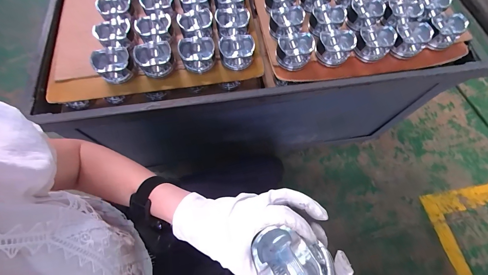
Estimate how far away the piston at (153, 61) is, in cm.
54.0
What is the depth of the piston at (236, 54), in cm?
55.0
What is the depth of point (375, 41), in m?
0.525
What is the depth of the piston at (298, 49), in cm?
54.6
